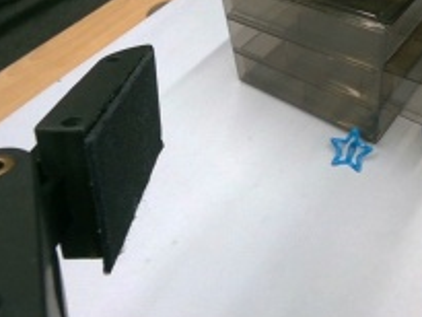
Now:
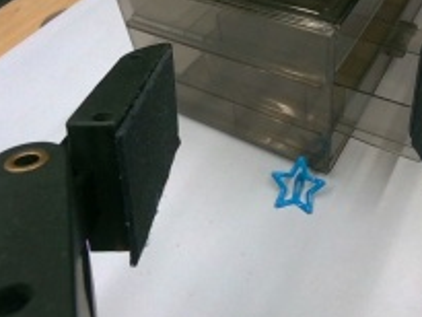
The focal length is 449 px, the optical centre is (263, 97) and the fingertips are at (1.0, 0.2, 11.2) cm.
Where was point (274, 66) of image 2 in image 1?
[340, 55]
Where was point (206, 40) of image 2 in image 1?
[288, 31]
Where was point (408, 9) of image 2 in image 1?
out of view
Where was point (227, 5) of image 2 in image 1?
[305, 6]
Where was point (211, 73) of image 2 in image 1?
[288, 57]
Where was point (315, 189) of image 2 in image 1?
[364, 153]
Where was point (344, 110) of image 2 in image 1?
[392, 93]
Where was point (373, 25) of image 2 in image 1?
out of view
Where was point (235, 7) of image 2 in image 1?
[311, 7]
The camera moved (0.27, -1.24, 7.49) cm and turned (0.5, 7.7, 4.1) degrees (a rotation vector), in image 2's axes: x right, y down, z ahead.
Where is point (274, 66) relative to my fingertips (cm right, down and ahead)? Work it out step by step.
Match in image 1: (340, 55)
Lens distortion: small, but the parallax is too slight for a reliable depth
Depth by eye ≈ 22.6 cm
Right of the camera = (x - centre x) · depth / focal length = (274 - 263) · 22.6 / 449 = 0.6 cm
Down from the camera = (y - centre y) · depth / focal length = (66 - 97) · 22.6 / 449 = -1.6 cm
From the fingertips = (right, down, depth) - fingertips = (0.6, -1.6, 22.6) - (1.0, 0.2, 11.2) = (-0.4, -1.8, 11.4) cm
Between the fingers? no
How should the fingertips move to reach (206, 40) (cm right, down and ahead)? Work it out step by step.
Match in image 1: (288, 31)
Lens distortion: small
Corrected for the turn = (288, 31) rotated by (-0.5, -7.7, -4.1) degrees = (223, 35)
Disparity in x = 223 - 206 = 17 px
Pixels from centre = 223 - 263 = -40 px
Depth = (focal length · move right - pixels from centre · move ahead) / disparity = (449 · 0.27 - (-40) · 7.49) / 17 = (121.23 - (-299.6)) / 17 = 420.83 / 17 = 24.8 cm
Right of the camera = (x - centre x) · depth / focal length = (206 - 263) · 24.8 / 449 = -3.1 cm
Down from the camera = (y - centre y) · depth / focal length = (40 - 97) · 24.8 / 449 = -3.1 cm
From the fingertips = (right, down, depth) - fingertips = (-3.1, -3.1, 24.8) - (1.0, 0.2, 11.2) = (-4.1, -3.3, 13.6) cm
Between the fingers? no
